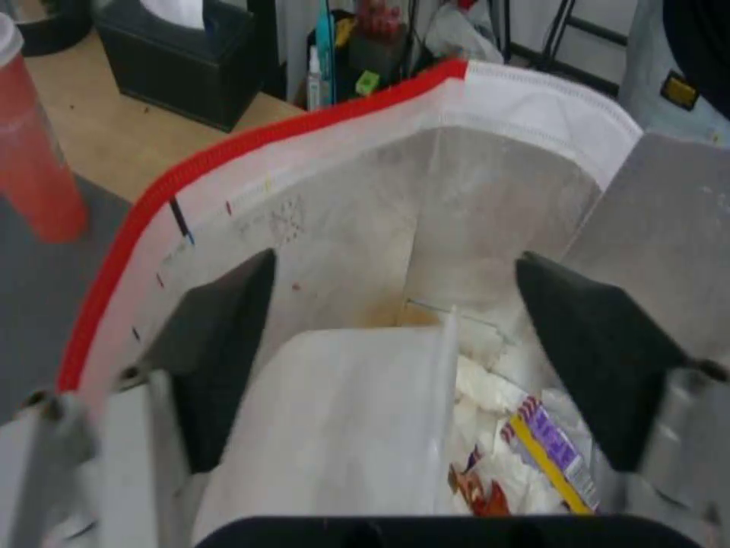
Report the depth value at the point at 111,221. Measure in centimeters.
47.9 cm
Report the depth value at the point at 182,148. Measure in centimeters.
56.5 cm
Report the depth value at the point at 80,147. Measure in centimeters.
53.9 cm
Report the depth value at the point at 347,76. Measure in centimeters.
105.4 cm
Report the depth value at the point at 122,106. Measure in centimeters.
59.3 cm
